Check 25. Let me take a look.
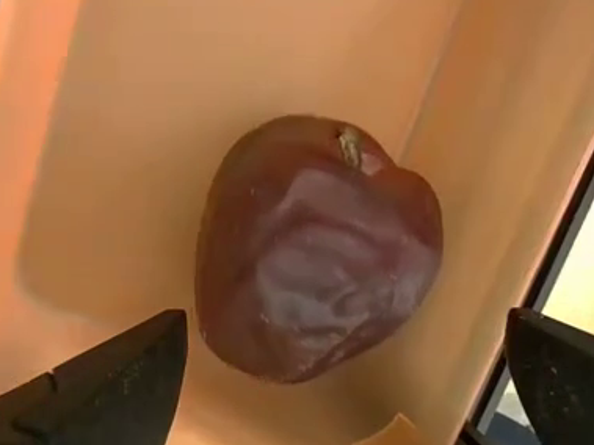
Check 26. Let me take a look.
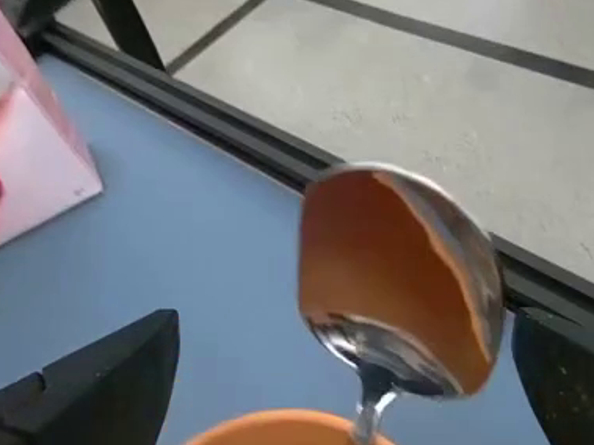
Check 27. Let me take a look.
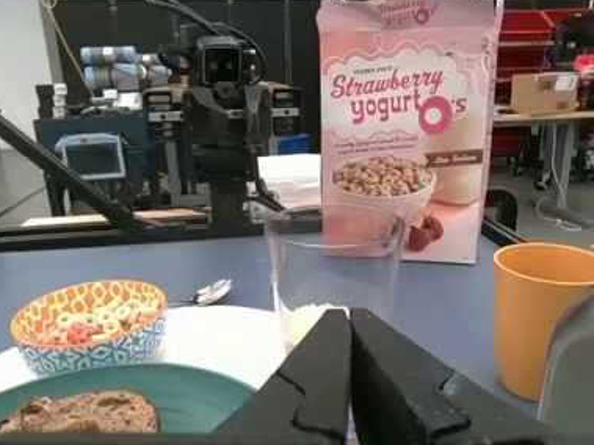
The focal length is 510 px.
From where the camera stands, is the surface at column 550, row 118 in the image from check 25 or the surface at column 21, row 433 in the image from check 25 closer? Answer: surface at column 21, row 433 in the image from check 25
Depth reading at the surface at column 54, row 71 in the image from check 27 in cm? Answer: 484.0
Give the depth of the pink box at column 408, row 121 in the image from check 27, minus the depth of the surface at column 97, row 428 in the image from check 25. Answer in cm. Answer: 51.9
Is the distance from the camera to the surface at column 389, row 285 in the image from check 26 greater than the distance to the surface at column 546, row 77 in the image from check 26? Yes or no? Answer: No
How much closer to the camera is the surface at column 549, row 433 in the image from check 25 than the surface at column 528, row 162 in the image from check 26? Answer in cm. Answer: 121.4
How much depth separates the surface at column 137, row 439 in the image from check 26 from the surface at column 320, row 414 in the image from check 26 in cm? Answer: 2.3
